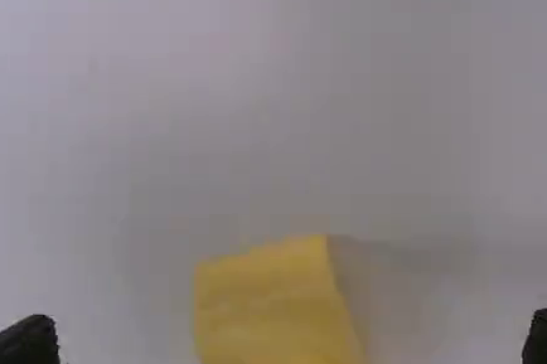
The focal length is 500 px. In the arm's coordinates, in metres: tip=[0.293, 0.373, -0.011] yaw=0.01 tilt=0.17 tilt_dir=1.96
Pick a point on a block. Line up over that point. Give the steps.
Block: pixel (280, 354)
Spot straight below the gripper: (298, 306)
Gap right in the picture ≈ -0.003 m
Gap up in the picture ≈ -0.008 m
Picture right, in the arm's axes = (cos(yaw), sin(yaw)) = (cos(0.01), sin(0.01)) = (1.000, 0.010)
Picture up, in the arm's axes = (-sin(yaw), cos(yaw)) = (-0.010, 1.000)
Move = gap right × picture right + gap up × picture up = -0.003 × (1.000, 0.010) + (-0.008) × (-0.010, 1.000) = (-0.003, -0.008) m
Target = tip + move = (0.293, 0.373) + (-0.003, -0.008) = (0.290, 0.365) m
Distance to move = √((-0.003)² + (-0.008)²) = 0.009 m
Already lined up (within 0.02 m)? 0.009 < 0.02, so yes
